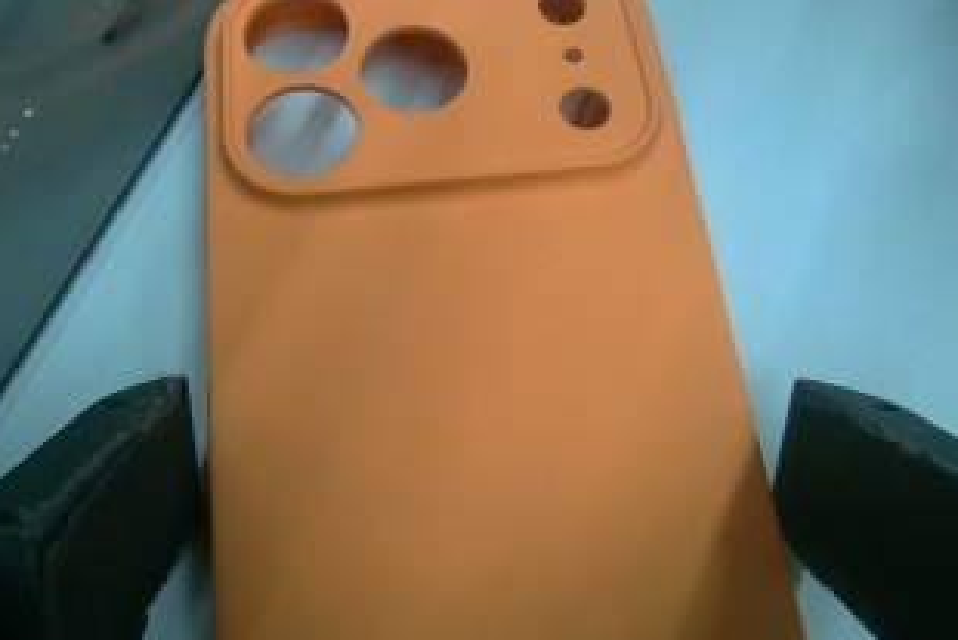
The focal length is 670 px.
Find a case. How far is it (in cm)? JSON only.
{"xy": [468, 431], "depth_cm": 8.5}
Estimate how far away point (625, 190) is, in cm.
9.7
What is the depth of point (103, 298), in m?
0.110
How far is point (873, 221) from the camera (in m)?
0.113
